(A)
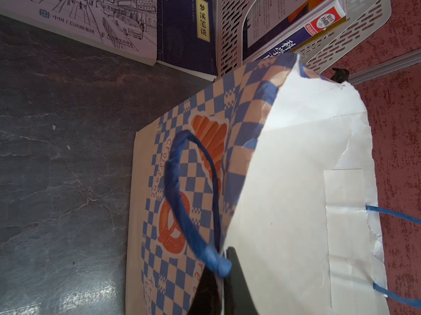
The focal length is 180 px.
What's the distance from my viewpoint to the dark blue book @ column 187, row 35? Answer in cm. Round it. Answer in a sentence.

The dark blue book @ column 187, row 35 is at a depth of 37cm.

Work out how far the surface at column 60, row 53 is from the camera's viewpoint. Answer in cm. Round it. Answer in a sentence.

The camera depth at the surface at column 60, row 53 is 26cm.

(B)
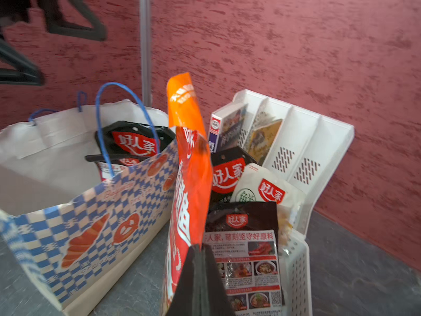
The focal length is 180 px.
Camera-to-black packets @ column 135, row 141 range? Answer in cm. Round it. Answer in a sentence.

The distance from the camera to the black packets @ column 135, row 141 is 37cm.

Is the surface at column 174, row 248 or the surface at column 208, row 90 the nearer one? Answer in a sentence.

For the surface at column 174, row 248 versus the surface at column 208, row 90, closer to the camera is the surface at column 174, row 248.

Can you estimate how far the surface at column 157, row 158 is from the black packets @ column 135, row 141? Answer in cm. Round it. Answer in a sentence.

The distance of the black packets @ column 135, row 141 from the surface at column 157, row 158 is about 13cm.

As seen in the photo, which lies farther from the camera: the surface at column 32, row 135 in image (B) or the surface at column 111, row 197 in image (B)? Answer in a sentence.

As for the surface at column 32, row 135 in image (B) and the surface at column 111, row 197 in image (B), the farther away is the surface at column 32, row 135 in image (B).

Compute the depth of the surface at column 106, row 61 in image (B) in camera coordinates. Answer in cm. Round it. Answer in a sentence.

Measured from the camera, the surface at column 106, row 61 in image (B) is 70cm away.

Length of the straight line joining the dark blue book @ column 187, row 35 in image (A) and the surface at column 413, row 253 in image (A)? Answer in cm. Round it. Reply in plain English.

Straight-line distance, the dark blue book @ column 187, row 35 in image (A) to the surface at column 413, row 253 in image (A): 92cm.

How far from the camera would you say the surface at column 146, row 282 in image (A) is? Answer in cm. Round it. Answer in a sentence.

Measured from the camera, the surface at column 146, row 282 in image (A) is 20cm away.

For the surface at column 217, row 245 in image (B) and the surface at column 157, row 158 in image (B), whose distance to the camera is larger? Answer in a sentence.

In terms of distance to the camera, between the surface at column 217, row 245 in image (B) and the surface at column 157, row 158 in image (B) the larger belongs to the surface at column 217, row 245 in image (B).

